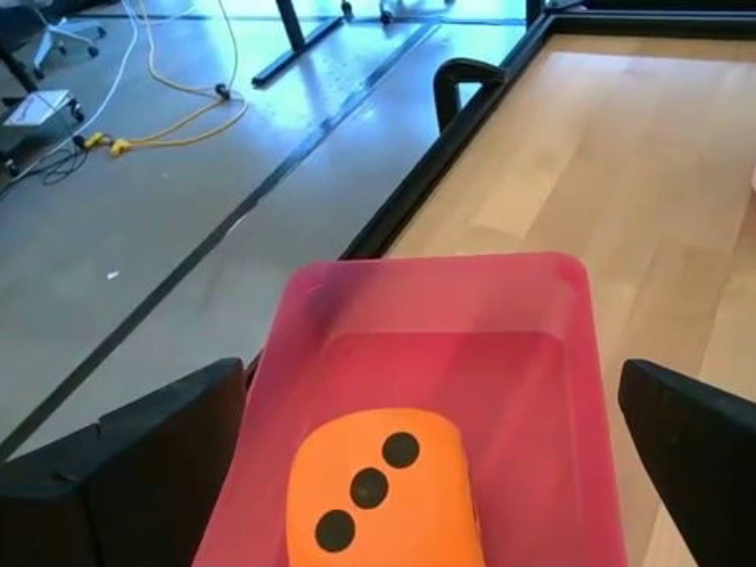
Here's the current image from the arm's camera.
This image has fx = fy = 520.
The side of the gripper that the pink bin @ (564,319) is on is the right.
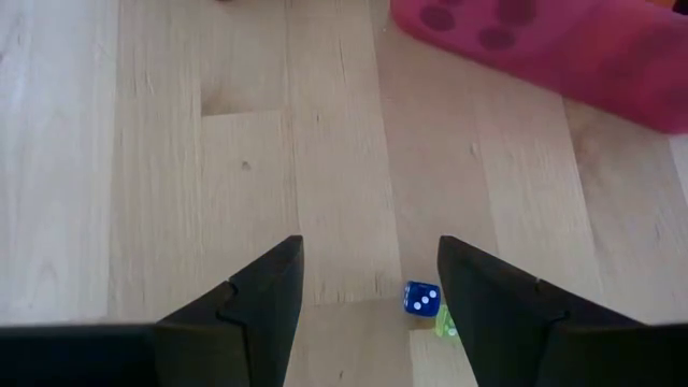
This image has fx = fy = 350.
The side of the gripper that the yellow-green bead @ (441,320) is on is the right.
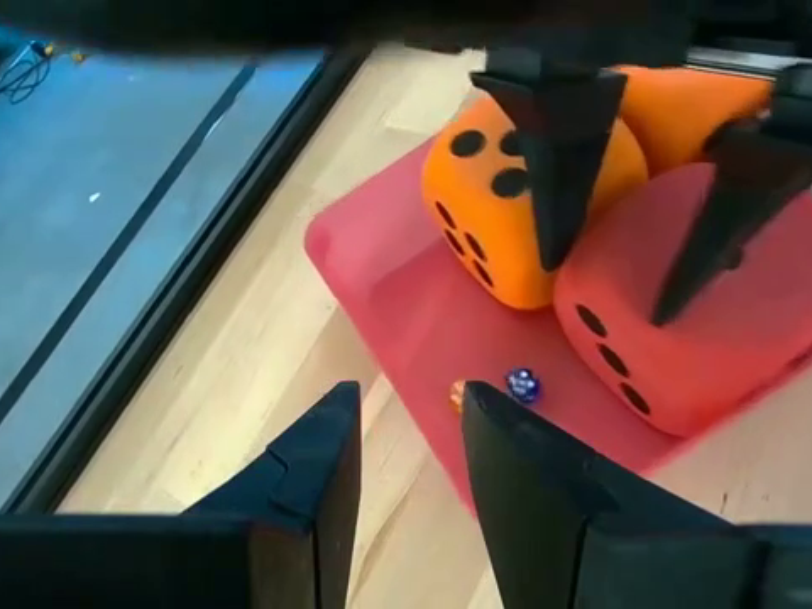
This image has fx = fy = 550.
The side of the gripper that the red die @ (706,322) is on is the right.
